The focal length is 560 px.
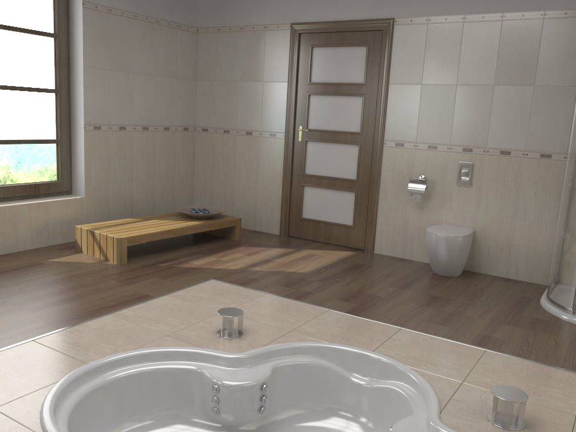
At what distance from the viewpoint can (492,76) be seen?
458 centimetres

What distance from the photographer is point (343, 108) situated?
534cm

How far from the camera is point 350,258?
16.6 ft

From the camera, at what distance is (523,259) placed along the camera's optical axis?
15.1 ft

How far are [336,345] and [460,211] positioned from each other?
7.51ft

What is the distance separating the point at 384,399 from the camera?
2861mm

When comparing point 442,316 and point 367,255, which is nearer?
point 442,316

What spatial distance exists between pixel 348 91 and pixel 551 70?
1733 millimetres

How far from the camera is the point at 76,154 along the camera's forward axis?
16.8 feet

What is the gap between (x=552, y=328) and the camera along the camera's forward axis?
3.57m

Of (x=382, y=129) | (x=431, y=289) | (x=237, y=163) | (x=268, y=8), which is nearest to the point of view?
(x=431, y=289)

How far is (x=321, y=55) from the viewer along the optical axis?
5.39 meters

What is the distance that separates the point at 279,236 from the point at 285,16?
7.24 feet

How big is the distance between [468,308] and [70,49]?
158 inches

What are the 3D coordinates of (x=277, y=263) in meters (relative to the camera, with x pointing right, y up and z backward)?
(-0.09, -0.41, -4.75)

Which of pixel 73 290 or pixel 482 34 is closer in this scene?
pixel 73 290

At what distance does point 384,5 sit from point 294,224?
225 centimetres

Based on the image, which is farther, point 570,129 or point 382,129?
point 382,129

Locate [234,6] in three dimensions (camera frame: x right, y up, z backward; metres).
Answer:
(-0.56, 2.18, -5.82)

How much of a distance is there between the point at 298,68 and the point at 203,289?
2642 millimetres

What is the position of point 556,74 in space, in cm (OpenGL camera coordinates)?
(206, 109, -433)

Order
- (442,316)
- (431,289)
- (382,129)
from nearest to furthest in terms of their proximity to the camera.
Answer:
(442,316) < (431,289) < (382,129)

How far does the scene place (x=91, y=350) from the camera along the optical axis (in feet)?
9.37
